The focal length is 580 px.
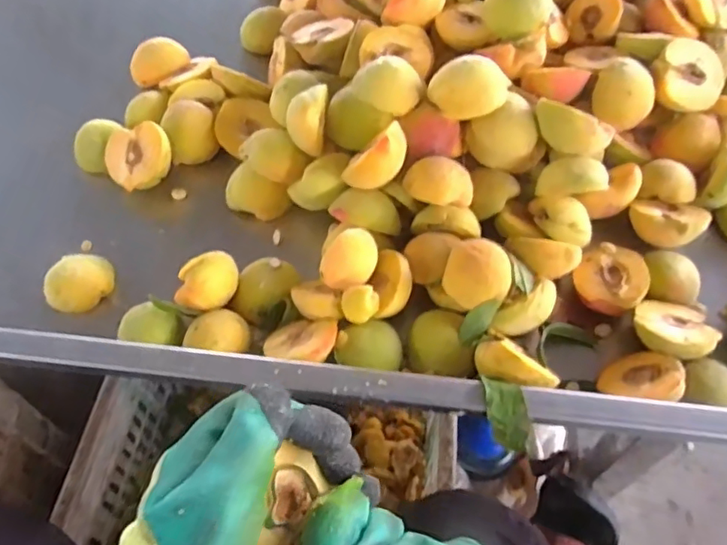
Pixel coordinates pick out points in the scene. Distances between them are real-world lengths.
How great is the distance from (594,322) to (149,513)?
38.7cm

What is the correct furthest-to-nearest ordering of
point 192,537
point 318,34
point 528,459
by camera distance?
point 528,459, point 318,34, point 192,537

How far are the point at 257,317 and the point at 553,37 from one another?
41.3 centimetres

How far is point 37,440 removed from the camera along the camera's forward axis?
2.433 feet

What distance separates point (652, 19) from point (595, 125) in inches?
8.89

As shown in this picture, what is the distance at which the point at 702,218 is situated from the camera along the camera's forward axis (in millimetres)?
516

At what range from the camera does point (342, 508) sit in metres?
0.258

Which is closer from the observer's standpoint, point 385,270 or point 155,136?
point 385,270

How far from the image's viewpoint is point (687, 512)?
800 mm

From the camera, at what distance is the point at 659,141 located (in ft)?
1.894

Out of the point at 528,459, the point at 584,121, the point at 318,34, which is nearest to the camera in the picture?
the point at 584,121

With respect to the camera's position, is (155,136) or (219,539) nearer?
(219,539)

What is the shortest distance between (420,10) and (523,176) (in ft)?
0.675

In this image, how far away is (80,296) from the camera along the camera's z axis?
50.5 centimetres

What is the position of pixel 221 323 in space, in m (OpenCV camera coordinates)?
(-0.114, 0.042, 0.474)

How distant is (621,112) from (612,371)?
9.78 inches

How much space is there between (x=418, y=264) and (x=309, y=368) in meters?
0.132

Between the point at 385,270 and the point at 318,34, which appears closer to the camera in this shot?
the point at 385,270

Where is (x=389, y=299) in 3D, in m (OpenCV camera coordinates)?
(0.021, 0.022, 0.466)

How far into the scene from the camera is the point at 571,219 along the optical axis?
50.6cm

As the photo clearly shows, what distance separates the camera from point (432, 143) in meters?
0.520

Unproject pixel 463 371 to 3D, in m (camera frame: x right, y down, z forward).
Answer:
(0.079, 0.078, 0.456)

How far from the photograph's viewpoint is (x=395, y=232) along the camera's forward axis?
526mm
